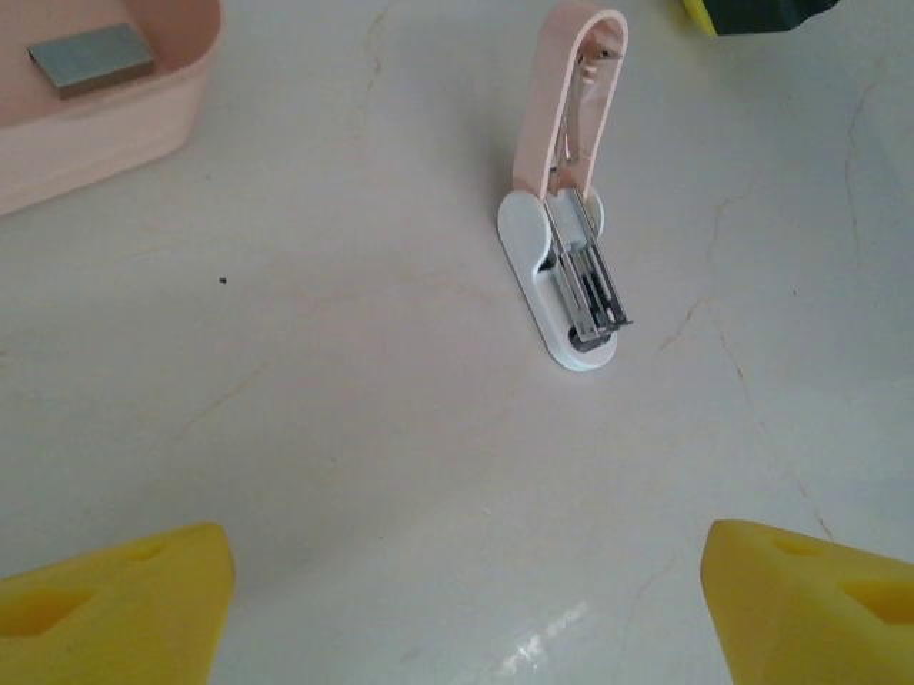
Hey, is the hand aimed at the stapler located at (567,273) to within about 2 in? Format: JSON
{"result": true}
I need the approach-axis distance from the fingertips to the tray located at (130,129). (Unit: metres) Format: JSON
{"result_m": 0.070}
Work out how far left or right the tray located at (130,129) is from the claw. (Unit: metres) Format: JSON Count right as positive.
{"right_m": -0.079}
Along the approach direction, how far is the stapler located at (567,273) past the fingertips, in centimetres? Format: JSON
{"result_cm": 11.0}
